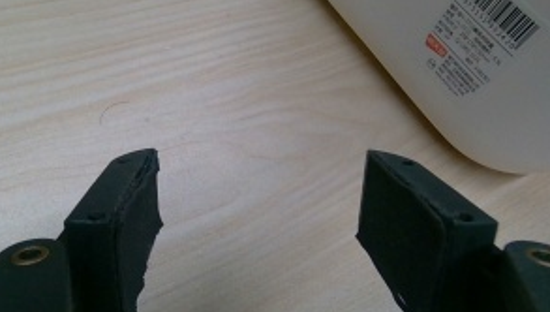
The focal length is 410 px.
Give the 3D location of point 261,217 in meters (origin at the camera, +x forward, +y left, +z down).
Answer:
(0.146, 0.005, 0.022)

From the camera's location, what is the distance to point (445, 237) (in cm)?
7.5

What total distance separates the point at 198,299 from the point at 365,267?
5.8 centimetres

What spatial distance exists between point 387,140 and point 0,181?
0.149 metres

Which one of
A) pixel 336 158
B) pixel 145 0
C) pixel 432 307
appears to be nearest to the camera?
pixel 432 307

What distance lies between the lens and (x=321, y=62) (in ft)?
0.628

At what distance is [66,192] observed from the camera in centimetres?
13.4

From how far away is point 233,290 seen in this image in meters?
0.130

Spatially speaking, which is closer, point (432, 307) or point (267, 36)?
point (432, 307)

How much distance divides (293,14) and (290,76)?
4.1cm

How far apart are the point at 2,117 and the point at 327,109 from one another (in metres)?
0.129

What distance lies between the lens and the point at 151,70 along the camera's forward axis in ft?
0.552

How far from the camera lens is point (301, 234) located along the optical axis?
14.6 cm

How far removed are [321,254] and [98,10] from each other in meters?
0.145

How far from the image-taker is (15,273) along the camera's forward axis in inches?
2.25

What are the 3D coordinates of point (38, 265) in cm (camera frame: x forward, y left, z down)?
(5.9, 3.7, 1.7)

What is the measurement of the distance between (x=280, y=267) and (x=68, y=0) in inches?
5.98

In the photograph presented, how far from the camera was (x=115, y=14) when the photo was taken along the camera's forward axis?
0.181 m

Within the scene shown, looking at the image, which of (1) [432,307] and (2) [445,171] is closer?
(1) [432,307]

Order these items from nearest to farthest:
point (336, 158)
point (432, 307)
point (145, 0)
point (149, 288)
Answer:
point (432, 307) → point (149, 288) → point (336, 158) → point (145, 0)

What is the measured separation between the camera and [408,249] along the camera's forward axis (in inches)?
3.37

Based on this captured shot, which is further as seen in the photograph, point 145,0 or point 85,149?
point 145,0

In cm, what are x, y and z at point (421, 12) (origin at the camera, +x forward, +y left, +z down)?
(15.4, -5.2, -5.2)
